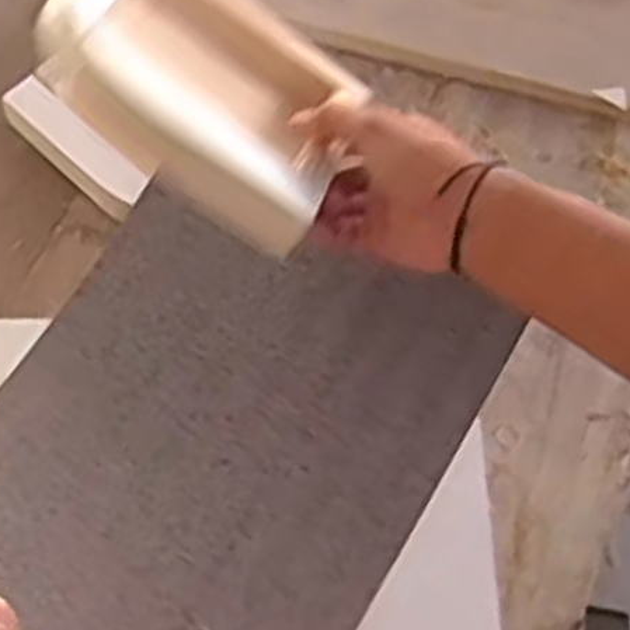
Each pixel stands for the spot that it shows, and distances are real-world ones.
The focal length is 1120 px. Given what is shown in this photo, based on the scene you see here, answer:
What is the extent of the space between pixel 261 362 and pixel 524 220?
0.206 meters

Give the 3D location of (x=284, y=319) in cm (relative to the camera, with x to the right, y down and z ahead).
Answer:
(-1.9, 0.2, 68.8)

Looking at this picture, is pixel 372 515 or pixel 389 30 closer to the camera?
pixel 372 515

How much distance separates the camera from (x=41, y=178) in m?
0.757

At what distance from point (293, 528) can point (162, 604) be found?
0.281 ft

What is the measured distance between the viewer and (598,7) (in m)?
0.818

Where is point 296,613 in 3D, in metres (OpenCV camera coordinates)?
(-0.010, 0.165, 0.625)

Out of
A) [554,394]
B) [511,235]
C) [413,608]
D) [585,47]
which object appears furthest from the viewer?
[585,47]

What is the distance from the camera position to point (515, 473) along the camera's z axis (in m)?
0.681

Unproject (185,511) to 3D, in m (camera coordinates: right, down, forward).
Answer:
(-0.074, 0.112, 0.643)

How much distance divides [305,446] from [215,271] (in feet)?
0.407

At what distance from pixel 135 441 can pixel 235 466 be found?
0.200ft

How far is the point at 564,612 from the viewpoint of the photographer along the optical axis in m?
0.649

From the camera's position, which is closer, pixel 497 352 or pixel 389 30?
pixel 497 352

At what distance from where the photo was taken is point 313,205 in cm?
58.0

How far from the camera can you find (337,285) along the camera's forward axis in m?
0.688

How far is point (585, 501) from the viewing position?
0.680m

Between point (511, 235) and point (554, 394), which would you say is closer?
point (511, 235)

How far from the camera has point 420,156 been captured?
576 mm

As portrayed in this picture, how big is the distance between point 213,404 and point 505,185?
0.229 metres

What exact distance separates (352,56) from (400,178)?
261 mm

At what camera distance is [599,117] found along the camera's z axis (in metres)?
0.793

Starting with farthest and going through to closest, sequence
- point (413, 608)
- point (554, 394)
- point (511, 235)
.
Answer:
point (554, 394) → point (413, 608) → point (511, 235)
